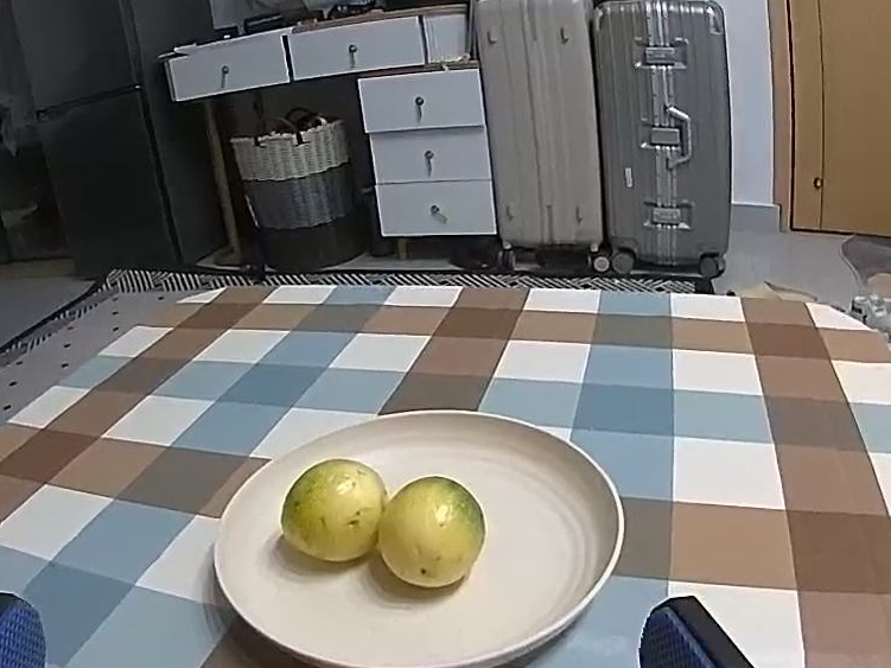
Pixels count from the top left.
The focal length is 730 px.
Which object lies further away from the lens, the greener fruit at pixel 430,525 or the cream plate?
The cream plate
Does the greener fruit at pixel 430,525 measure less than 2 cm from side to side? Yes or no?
No
